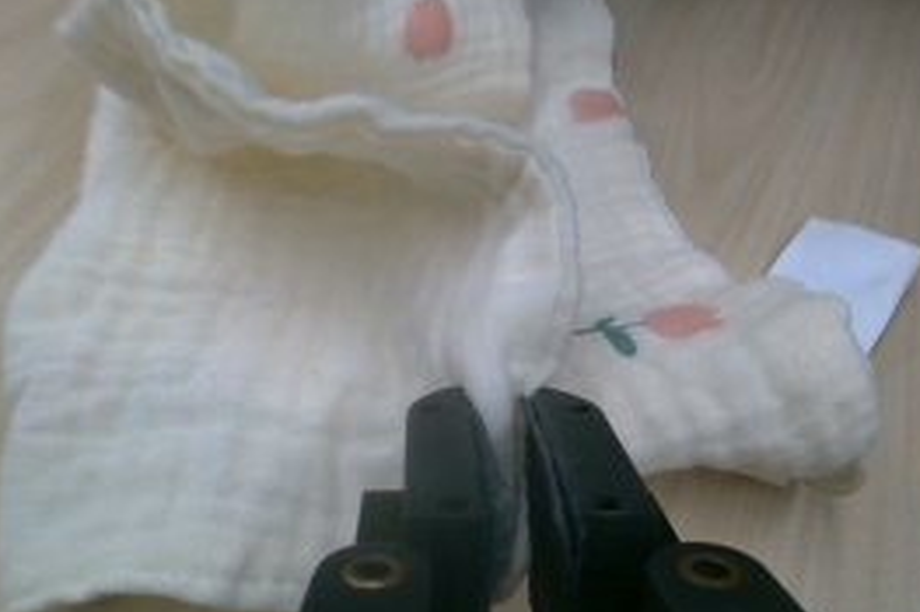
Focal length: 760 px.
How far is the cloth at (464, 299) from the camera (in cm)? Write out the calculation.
Real size: about 15.3 cm
Endpoints: (12, 299), (841, 299)
Apparent size = 841 - 12 = 829 px
Distance from the camera = focal length * real size / apparent size = 760 * 15.3 / 829 = 14.0 cm
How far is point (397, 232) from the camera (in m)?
0.153
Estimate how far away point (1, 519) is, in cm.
11.4
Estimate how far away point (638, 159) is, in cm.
18.5
